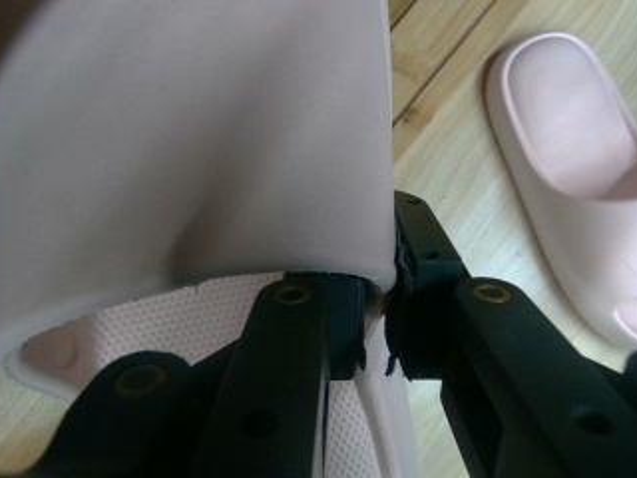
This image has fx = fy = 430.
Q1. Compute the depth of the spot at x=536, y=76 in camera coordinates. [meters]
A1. 0.326 meters

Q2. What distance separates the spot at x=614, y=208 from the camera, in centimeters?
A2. 25.8 centimeters

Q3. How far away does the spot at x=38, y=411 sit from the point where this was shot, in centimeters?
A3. 35.5 centimeters

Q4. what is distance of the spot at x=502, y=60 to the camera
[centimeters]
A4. 32.6 centimeters

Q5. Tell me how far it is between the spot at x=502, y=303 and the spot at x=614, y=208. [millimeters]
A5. 240 millimeters

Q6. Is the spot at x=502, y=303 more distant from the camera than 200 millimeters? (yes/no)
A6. no

